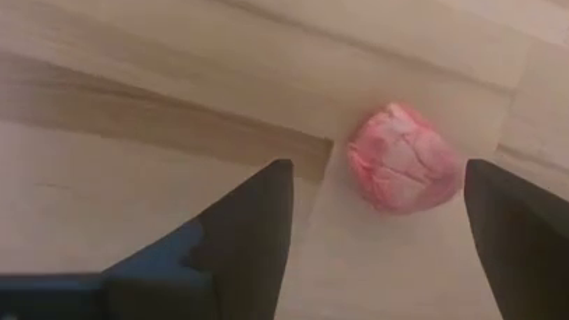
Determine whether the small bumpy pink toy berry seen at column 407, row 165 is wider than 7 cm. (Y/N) N.
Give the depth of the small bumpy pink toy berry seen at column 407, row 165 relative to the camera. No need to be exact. 12 cm.
